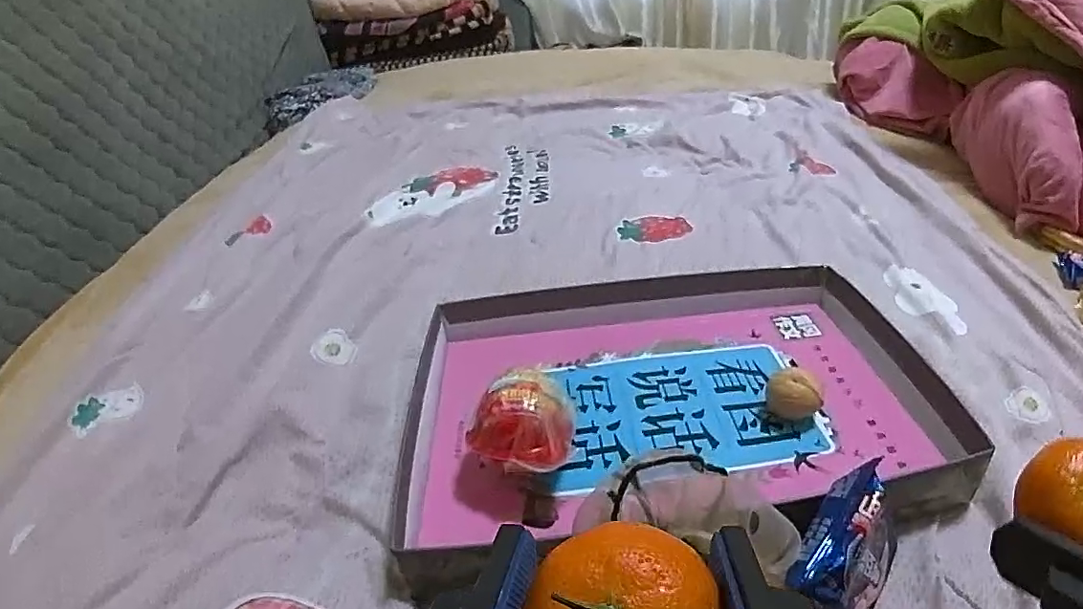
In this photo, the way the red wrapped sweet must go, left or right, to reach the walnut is right.
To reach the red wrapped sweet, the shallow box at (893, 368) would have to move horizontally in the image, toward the left.
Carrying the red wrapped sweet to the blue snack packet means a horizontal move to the right in the frame.
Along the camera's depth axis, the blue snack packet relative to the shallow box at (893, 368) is closer.
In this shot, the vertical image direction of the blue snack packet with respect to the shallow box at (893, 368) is down.
